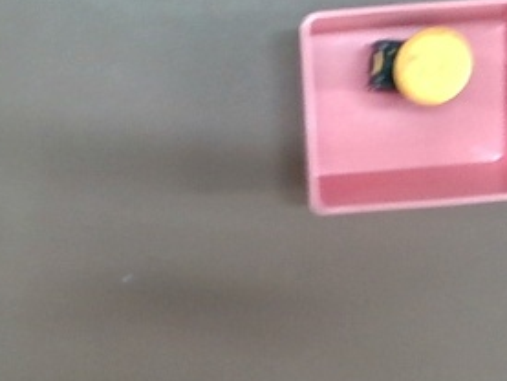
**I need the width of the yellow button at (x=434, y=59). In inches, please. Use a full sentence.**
Width-wise, the yellow button at (x=434, y=59) comes in at 1.6 in.

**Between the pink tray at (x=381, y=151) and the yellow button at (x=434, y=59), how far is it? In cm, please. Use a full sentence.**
The Euclidean distance from the yellow button at (x=434, y=59) to the pink tray at (x=381, y=151) measures 9.8 cm.

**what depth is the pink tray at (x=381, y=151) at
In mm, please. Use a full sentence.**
The pink tray at (x=381, y=151) is at a depth of 456 mm.

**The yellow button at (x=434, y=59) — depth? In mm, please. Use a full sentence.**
The distance from the camera to the yellow button at (x=434, y=59) is 365 mm.

